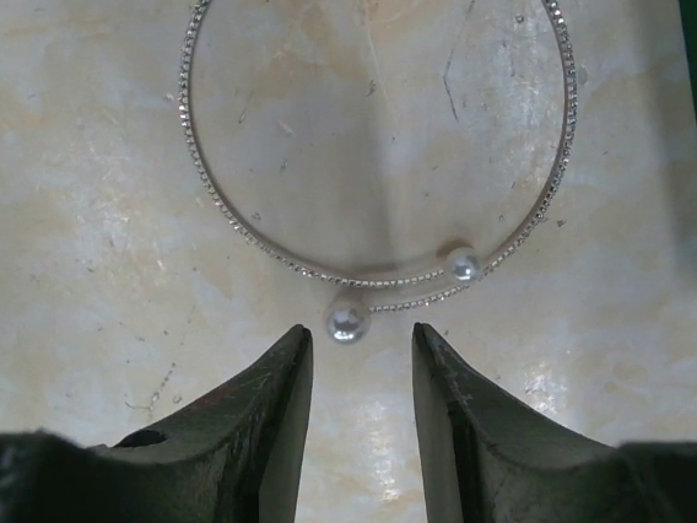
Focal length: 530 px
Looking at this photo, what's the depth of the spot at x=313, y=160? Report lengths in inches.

6.0 inches, roughly.

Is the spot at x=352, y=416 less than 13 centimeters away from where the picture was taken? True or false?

false

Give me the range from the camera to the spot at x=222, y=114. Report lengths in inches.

It's roughly 5.9 inches from the lens.

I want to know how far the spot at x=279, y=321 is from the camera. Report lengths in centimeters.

It's about 17.6 centimeters away.

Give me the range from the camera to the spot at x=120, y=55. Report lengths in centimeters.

Looks like 14.4 centimeters.

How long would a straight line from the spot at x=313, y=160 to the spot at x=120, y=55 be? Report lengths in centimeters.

Looks like 5.8 centimeters.

